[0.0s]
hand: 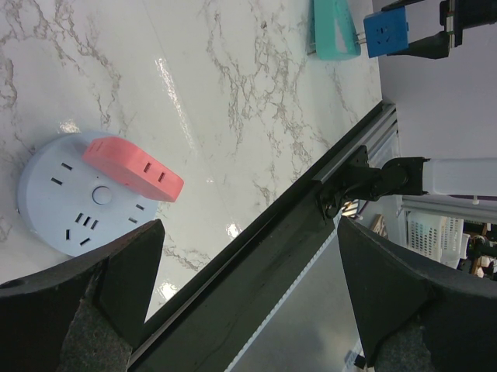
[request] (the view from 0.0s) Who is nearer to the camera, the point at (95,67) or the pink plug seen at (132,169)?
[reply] The pink plug seen at (132,169)
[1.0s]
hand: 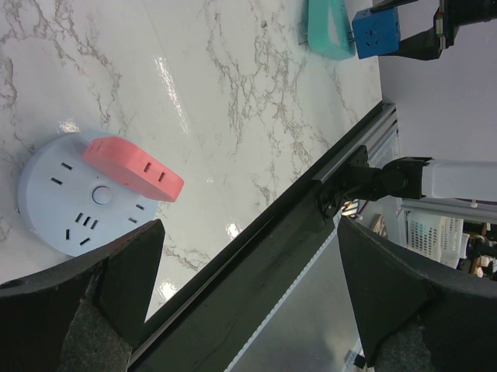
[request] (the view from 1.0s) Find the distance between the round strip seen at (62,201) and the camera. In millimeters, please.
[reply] About 220 mm
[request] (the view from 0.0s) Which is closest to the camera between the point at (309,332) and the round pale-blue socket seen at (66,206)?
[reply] The round pale-blue socket seen at (66,206)
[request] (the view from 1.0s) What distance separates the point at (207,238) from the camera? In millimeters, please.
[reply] About 366 mm
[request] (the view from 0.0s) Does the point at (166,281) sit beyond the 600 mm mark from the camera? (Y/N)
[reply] N
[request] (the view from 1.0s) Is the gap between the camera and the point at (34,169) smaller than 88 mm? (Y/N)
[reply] N
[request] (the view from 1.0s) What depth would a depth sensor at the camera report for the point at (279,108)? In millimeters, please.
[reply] About 435 mm
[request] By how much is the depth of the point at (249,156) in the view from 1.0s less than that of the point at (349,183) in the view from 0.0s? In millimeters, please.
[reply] 164 mm
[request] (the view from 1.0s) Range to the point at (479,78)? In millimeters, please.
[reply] About 634 mm
